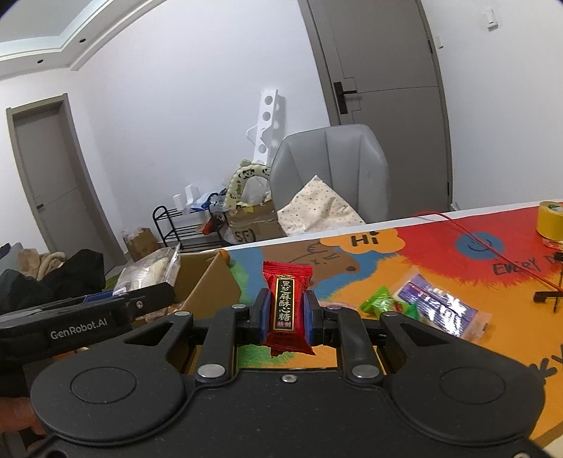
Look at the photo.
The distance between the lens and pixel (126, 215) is 2.45 m.
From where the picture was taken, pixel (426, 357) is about 0.06 m away.
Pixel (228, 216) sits 1.82 m from the camera.
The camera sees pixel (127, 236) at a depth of 2.32 m.
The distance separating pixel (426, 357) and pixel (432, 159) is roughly 2.03 m.
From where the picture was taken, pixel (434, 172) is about 1.75 m away.
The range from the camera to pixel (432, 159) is 1.71 m.
